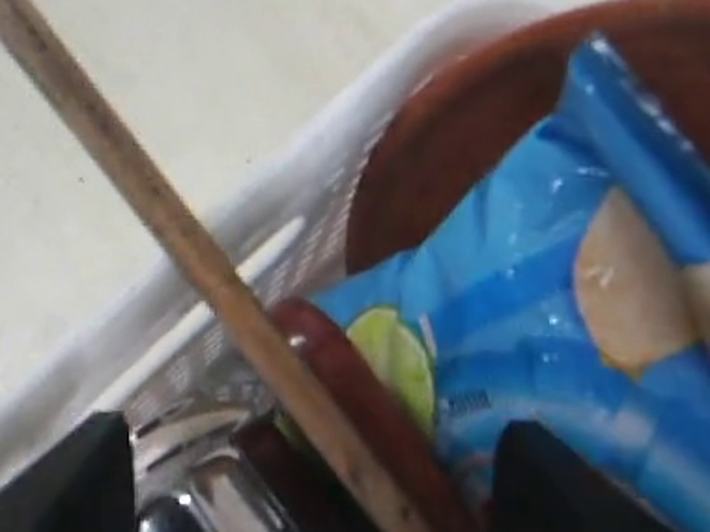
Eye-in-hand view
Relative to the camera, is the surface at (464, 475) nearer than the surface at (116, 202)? Yes.
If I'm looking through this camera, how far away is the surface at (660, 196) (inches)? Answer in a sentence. The camera sees the surface at (660, 196) at a depth of 4.9in.
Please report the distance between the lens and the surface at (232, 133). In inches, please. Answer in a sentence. The distance from the camera to the surface at (232, 133) is 8.8in.
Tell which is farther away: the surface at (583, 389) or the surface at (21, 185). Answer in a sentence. Between the surface at (583, 389) and the surface at (21, 185), the more distant from the lens is the surface at (21, 185).
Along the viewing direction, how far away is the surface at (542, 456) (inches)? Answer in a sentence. Along the camera's viewing axis, the surface at (542, 456) is 4.2in out.
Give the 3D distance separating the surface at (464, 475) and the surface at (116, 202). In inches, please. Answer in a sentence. The vector from the surface at (464, 475) to the surface at (116, 202) has a length of 4.7in.
